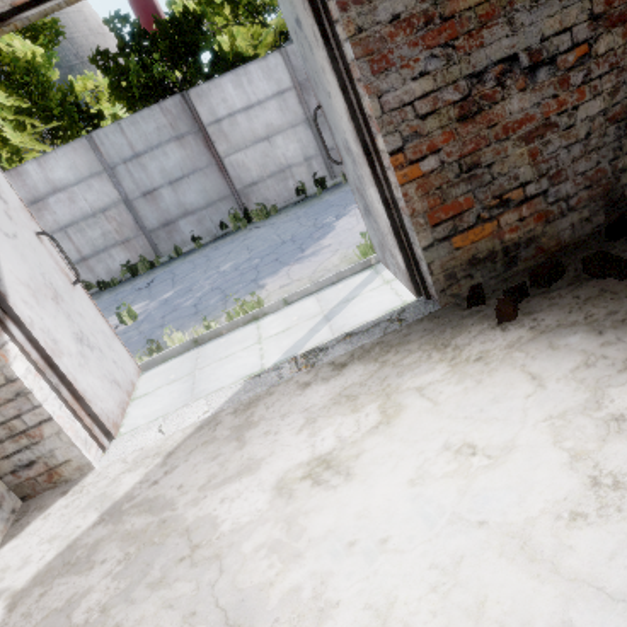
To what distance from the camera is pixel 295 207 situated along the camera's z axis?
54.9 feet

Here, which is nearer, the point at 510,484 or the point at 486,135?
the point at 510,484

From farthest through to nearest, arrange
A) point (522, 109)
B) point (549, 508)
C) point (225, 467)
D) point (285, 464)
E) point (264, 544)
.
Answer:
point (522, 109)
point (225, 467)
point (285, 464)
point (264, 544)
point (549, 508)

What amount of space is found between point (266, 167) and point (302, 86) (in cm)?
244

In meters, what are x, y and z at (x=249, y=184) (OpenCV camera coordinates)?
(-1.75, -3.66, 17.46)

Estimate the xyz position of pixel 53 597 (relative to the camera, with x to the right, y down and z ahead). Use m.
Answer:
(-1.17, 1.30, 2.48)

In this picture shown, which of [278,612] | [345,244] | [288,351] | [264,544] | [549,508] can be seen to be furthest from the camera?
[345,244]

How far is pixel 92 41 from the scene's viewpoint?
3130 inches

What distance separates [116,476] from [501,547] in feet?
8.02

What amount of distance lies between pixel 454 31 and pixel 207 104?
14.6 metres

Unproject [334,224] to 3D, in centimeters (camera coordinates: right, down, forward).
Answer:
(57, -189, 1266)

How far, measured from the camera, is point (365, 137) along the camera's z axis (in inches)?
134

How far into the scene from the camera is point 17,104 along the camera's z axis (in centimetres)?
1674

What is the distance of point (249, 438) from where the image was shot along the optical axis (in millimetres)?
3011

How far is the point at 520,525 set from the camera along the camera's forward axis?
5.47 ft

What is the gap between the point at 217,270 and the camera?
530 inches

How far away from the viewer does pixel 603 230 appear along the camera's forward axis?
11.3 feet

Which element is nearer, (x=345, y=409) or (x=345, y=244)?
(x=345, y=409)

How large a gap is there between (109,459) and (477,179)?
9.34 feet

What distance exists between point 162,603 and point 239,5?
24819 mm

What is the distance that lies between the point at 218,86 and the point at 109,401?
46.4 ft

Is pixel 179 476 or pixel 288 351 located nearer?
pixel 179 476

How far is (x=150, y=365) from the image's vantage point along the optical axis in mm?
8931
